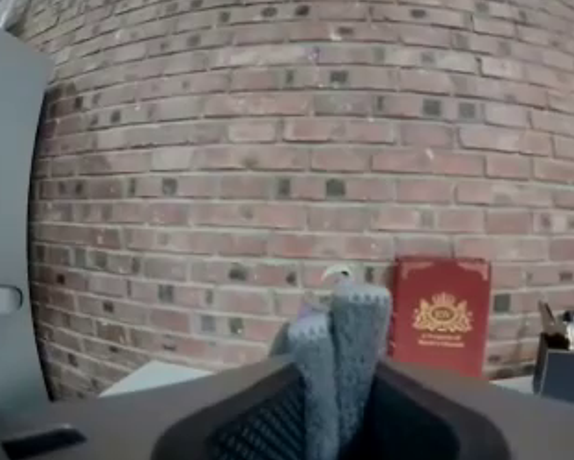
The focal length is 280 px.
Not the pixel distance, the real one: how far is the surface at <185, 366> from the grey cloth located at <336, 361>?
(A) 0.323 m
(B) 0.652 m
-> B
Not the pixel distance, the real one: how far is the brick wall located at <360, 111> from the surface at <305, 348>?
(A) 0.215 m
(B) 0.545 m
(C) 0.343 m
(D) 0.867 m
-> B
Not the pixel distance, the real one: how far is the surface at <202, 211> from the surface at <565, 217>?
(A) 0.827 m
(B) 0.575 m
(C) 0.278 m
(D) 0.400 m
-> A
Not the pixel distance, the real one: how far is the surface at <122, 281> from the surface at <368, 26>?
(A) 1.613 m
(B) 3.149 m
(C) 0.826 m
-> C
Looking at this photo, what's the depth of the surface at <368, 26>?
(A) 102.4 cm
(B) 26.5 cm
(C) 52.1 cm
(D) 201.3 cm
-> C
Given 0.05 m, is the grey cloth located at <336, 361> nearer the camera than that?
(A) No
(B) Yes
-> A
